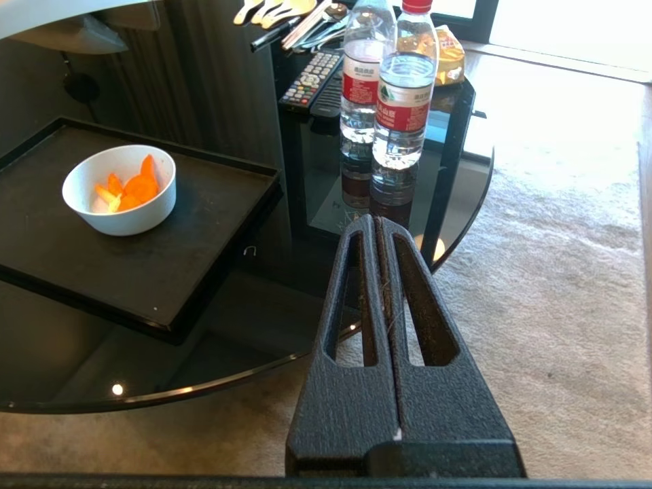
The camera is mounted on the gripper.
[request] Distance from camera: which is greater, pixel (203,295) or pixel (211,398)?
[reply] pixel (211,398)
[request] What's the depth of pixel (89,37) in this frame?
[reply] 34.3 inches
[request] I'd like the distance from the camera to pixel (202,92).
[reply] 28.8 inches
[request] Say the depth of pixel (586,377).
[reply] 33.3 inches
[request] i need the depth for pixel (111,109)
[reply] 27.7 inches
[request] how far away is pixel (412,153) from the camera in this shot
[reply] 22.0 inches
